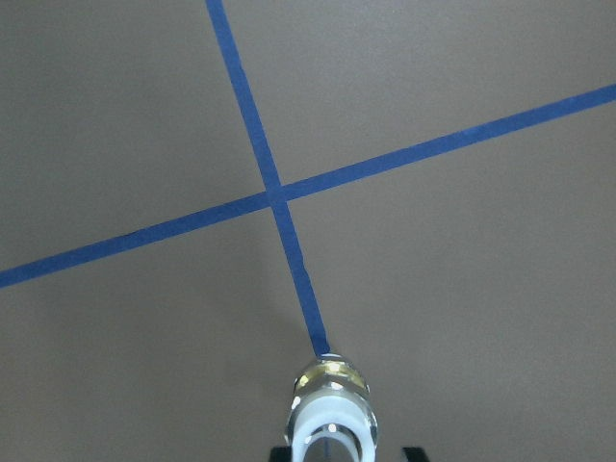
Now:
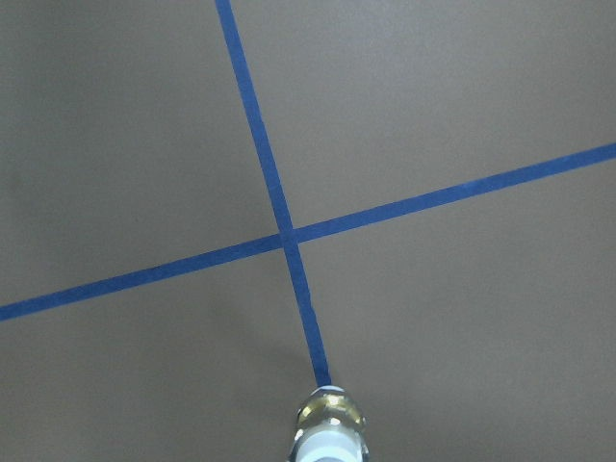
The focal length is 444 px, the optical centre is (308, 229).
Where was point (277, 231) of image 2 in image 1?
[264, 189]
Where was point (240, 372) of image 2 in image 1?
[228, 344]
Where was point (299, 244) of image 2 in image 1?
[289, 202]
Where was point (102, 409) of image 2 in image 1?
[77, 393]
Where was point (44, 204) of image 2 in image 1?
[4, 169]
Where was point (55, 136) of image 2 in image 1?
[13, 93]
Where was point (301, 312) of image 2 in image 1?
[294, 275]
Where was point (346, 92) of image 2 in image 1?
[333, 36]
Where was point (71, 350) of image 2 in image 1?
[40, 329]
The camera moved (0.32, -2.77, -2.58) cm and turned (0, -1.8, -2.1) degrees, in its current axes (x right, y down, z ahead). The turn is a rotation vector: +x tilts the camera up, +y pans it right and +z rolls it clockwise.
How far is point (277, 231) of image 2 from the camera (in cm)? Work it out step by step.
Match in image 1: (264, 189)
Lens distortion: small
Without the rotation = (264, 189) rotated by (0, 1.8, 2.1) degrees = (280, 188)
Parallax in y = 188 - 231 = -43 px
Pixels from centre = 188 - 229 = -41 px
Depth = (focal length × move down - pixels from centre × move ahead) / parallax = (444 × (-2.77) - (-41) × (-2.58)) / (-43) = (-1229.88 - 105.78) / (-43) = -1335.66 / (-43) = 31.1 cm
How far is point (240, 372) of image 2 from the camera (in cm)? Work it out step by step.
Match in image 1: (228, 344)
Lens distortion: small
Without the rotation = (228, 344) rotated by (0, 1.8, 2.1) degrees = (238, 341)
Parallax in y = 341 - 372 = -31 px
Pixels from centre = 341 - 229 = 112 px
Depth = (focal length × move down - pixels from centre × move ahead) / parallax = (444 × (-2.77) - 112 × (-2.58)) / (-31) = (-1229.88 - (-288.96)) / (-31) = -940.92 / (-31) = 30.4 cm
